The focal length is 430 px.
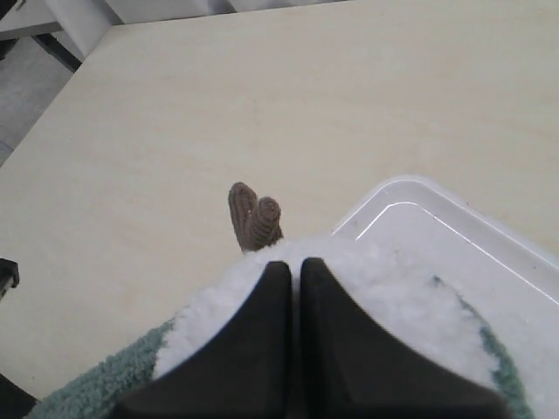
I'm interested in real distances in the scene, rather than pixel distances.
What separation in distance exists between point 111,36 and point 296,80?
451mm

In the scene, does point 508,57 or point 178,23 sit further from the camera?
point 178,23

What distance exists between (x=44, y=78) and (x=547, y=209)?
3635 millimetres

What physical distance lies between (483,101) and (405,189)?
9.6 cm

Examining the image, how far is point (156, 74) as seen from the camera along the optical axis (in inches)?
23.82

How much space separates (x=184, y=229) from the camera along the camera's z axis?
0.414 meters

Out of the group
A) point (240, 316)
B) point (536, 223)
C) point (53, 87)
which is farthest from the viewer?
point (53, 87)

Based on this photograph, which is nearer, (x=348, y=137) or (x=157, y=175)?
(x=348, y=137)

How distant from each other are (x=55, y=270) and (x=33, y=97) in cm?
316.7

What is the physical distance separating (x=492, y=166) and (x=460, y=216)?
0.046 meters

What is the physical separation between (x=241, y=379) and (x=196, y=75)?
535 millimetres

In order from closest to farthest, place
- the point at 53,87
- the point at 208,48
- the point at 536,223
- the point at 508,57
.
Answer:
the point at 536,223
the point at 508,57
the point at 208,48
the point at 53,87

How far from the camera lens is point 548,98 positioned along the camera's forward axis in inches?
12.61

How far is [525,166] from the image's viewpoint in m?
0.300

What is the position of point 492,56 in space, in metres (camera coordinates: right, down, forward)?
(0.179, -0.113, 0.364)

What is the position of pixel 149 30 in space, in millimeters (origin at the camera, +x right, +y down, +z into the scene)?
(-205, -256, 691)

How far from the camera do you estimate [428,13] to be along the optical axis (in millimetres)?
428

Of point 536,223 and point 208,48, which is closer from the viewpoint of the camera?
point 536,223

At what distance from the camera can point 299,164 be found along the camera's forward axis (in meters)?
0.394

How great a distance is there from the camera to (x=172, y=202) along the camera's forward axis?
17.42 inches

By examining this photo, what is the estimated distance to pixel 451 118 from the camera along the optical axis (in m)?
0.348

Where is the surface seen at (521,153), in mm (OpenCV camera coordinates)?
(172, -27, 306)

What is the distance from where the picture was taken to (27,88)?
3264 mm
